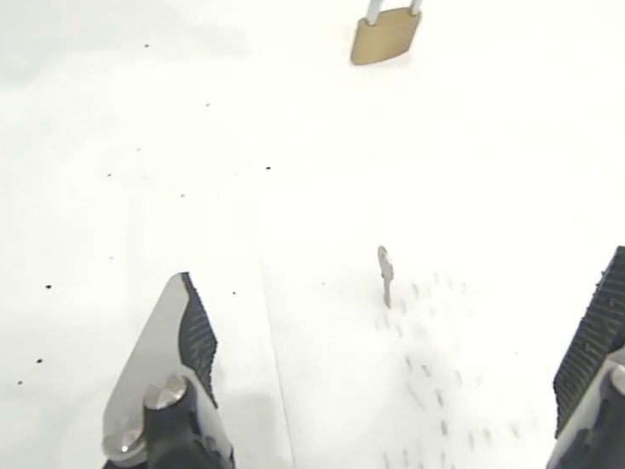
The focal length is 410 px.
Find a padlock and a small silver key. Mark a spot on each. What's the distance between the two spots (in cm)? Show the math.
Padlock: at (385, 28), depth ≈ 25.3 cm
Small silver key: at (385, 273), depth ≈ 22.5 cm
Gap in the image plane ≈ 15.0 cm
Depth gap = 25.3 - 22.5 = 2.8 cm
Straight-line distance = sqrt(gap in the image plane^2 + depth gap^2) = sqrt(15.0^2 + 2.8^2) = 15.3 cm
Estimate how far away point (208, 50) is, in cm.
25.3
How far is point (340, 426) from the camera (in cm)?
19.8
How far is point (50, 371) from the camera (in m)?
0.183
